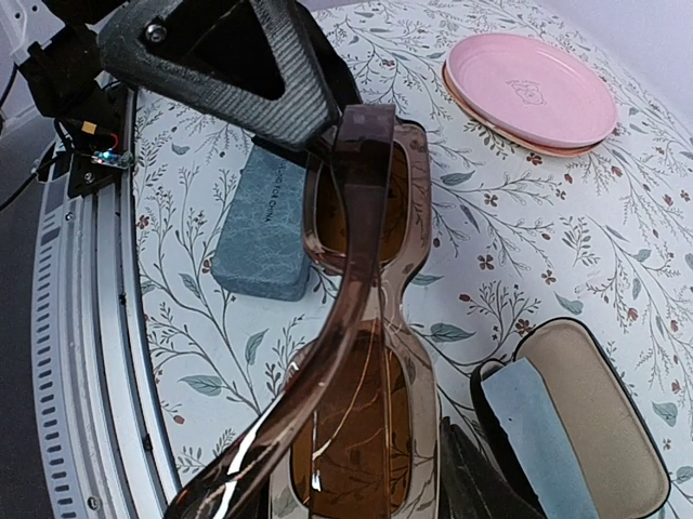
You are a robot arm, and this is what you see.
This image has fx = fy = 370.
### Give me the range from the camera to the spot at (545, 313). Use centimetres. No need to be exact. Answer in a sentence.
The z-distance from the camera to the spot at (545, 313) is 25 centimetres.

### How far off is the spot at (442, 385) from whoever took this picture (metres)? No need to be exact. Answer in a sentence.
From where the picture was taken, the spot at (442, 385) is about 0.23 metres away.

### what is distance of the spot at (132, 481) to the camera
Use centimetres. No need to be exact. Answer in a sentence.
In this image, the depth of the spot at (132, 481) is roughly 20 centimetres.

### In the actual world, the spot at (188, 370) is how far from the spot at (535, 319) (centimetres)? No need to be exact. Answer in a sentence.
The actual distance between the spot at (188, 370) and the spot at (535, 319) is close to 26 centimetres.

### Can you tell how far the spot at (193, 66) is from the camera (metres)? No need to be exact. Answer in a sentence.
In this image, the depth of the spot at (193, 66) is roughly 0.09 metres.

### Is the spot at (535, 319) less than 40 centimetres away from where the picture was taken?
Yep.

